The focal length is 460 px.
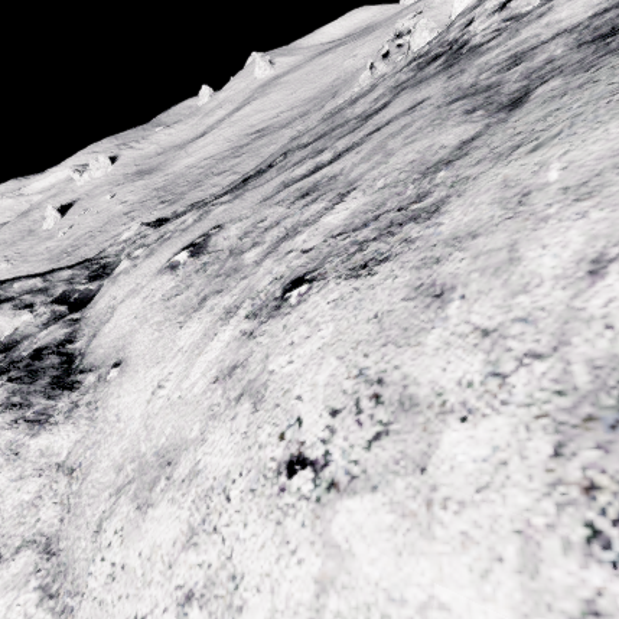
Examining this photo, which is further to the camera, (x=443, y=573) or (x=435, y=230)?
(x=435, y=230)

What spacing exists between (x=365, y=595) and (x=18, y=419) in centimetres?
369

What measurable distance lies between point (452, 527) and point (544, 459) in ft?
1.19

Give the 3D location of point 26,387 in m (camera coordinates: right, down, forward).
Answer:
(-2.89, 0.79, 4.36)

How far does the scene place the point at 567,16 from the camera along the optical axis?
4.93 meters

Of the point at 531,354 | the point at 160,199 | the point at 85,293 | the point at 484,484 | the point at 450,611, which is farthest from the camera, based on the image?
the point at 160,199

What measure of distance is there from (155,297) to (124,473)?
212cm

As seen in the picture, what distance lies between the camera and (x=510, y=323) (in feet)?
6.29

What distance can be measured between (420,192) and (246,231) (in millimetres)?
2121

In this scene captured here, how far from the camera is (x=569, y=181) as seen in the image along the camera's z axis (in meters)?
2.27

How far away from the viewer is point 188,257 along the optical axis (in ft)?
15.7

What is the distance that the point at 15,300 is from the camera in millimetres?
6965

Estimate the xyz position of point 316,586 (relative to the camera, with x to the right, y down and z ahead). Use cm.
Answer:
(3, 106, 166)

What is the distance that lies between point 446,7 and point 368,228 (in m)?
47.3

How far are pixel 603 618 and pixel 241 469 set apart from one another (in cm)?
151

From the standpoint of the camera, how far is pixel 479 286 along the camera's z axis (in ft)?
6.98

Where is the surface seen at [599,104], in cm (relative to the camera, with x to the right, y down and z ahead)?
(141, -99, 261)

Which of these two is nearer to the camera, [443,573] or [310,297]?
[443,573]

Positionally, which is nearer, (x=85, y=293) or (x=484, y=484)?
(x=484, y=484)

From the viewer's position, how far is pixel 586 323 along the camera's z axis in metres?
1.75

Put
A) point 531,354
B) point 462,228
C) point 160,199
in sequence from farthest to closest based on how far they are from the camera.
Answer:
point 160,199 > point 462,228 > point 531,354

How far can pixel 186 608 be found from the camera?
1959mm

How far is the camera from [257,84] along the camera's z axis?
74.7 meters
